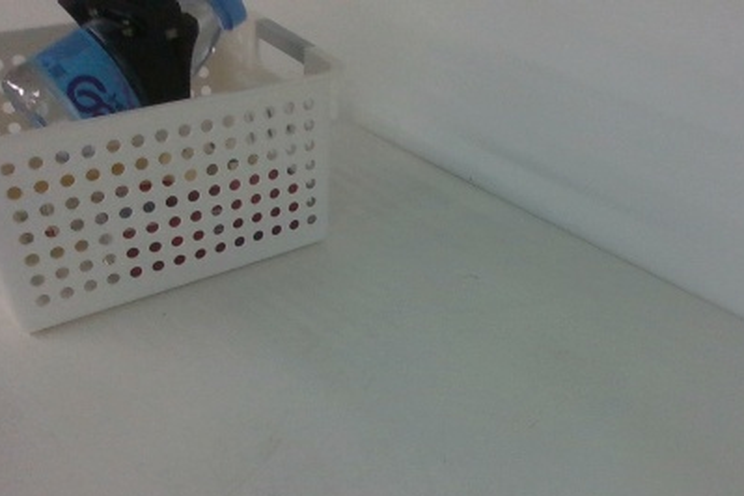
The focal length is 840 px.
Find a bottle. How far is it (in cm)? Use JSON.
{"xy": [96, 73], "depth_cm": 53.1}
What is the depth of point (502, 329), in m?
0.632
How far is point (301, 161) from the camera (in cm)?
64.6
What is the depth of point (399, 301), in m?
0.650
